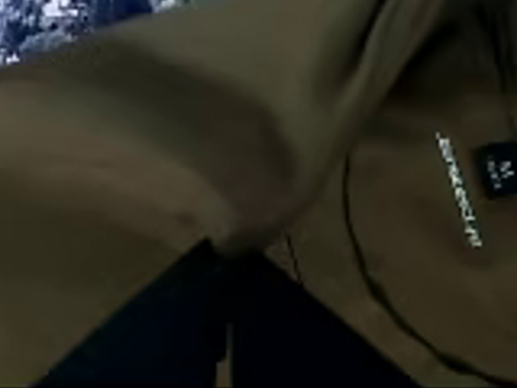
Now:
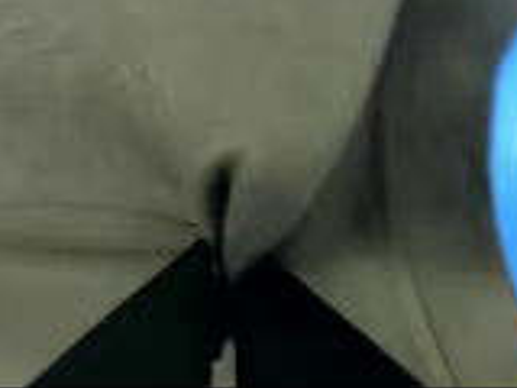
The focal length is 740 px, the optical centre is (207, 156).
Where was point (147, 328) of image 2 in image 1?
on the gripper
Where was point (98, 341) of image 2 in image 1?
on the gripper
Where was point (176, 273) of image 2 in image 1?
on the gripper
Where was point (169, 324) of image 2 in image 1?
on the gripper
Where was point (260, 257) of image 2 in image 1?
on the gripper
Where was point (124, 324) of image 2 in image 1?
on the gripper
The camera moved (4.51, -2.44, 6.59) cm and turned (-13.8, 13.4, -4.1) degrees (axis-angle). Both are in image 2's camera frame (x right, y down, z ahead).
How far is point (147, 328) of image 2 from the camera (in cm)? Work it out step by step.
In image 1: it moves with the camera, so can't triangulate
Estimated depth ~ 11.6 cm
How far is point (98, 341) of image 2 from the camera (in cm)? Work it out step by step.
In image 1: it moves with the camera, so can't triangulate
Estimated depth ~ 11.2 cm
